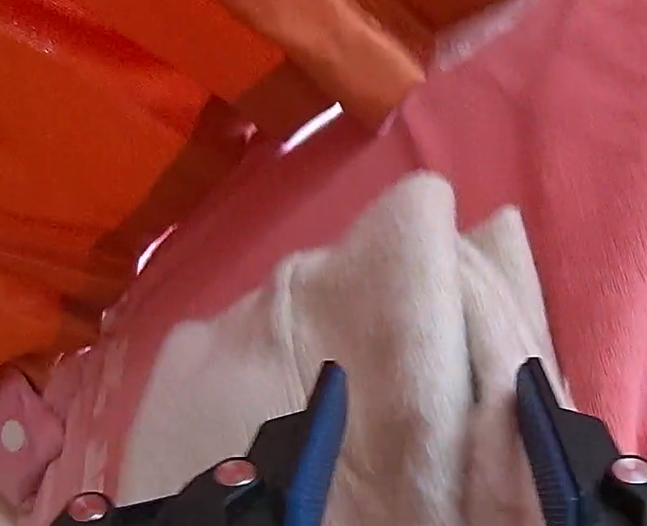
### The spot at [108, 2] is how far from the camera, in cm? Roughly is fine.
39 cm

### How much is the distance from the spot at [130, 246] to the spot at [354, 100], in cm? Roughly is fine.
40 cm

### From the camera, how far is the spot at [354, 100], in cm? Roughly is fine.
40 cm

